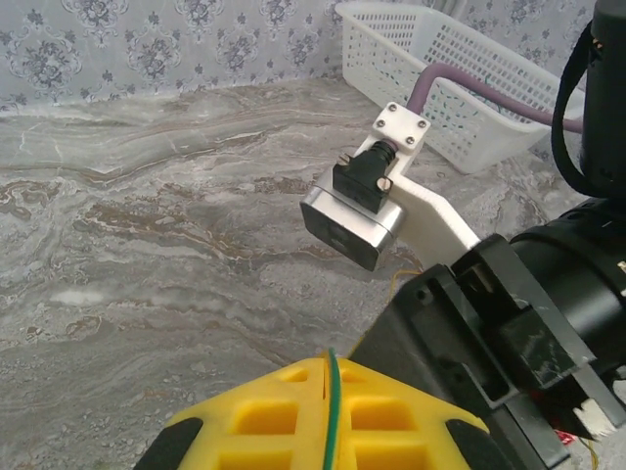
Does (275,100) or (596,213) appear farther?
(275,100)

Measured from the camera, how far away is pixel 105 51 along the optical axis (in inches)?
16.95

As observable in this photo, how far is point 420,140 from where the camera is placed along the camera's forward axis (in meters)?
0.153

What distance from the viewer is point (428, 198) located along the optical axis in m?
0.146

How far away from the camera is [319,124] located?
0.525 meters

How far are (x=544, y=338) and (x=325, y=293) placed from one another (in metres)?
0.239

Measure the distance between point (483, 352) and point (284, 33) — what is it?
1.861ft

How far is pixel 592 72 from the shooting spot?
4.71 inches

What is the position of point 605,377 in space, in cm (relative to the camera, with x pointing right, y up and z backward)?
(10.2, -5.0, -13.5)

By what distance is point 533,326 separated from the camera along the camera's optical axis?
0.104 meters

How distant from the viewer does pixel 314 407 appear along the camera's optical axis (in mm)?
67

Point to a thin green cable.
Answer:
(333, 411)

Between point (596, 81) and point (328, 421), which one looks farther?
point (596, 81)

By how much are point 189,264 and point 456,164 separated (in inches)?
15.04

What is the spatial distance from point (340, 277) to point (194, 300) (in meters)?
0.129

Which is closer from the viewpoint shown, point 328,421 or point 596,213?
point 328,421

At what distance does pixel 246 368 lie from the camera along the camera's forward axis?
273mm

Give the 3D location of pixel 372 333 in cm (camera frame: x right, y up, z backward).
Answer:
(1.6, -2.9, -11.2)
